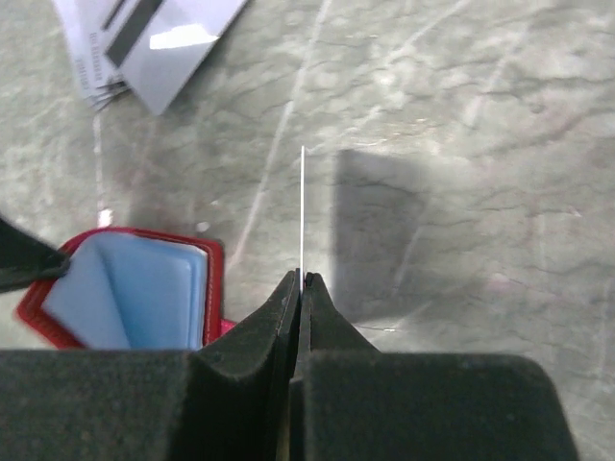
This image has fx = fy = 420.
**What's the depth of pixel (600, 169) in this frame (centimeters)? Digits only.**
13.2

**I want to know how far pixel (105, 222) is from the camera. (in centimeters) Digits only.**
26.0

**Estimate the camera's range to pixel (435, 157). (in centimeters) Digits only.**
15.7

